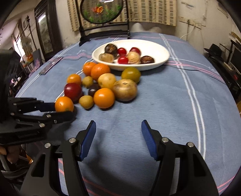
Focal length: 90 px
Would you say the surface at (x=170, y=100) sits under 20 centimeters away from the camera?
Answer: Yes
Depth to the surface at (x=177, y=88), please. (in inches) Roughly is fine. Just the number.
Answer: 7
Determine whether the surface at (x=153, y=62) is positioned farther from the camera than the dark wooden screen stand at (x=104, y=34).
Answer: No
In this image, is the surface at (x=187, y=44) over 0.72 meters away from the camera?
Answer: No
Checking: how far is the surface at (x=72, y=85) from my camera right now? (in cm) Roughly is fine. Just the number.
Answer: 17
